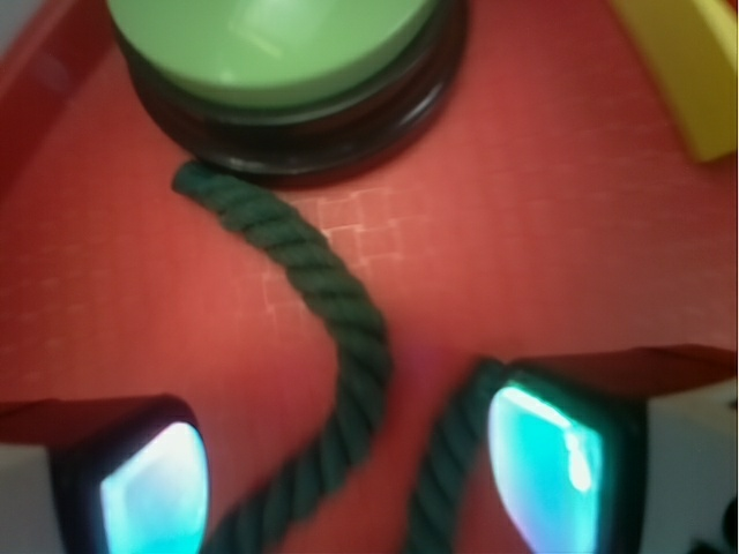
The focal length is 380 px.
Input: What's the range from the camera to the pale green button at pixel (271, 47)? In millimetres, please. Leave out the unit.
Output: 66
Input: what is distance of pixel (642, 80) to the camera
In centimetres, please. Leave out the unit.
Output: 9.5
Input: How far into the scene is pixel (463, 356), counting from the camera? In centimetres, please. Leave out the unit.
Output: 9.2
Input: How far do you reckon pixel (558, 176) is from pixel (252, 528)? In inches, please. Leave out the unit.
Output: 4.6
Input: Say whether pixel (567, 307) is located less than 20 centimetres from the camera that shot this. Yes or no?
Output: Yes.
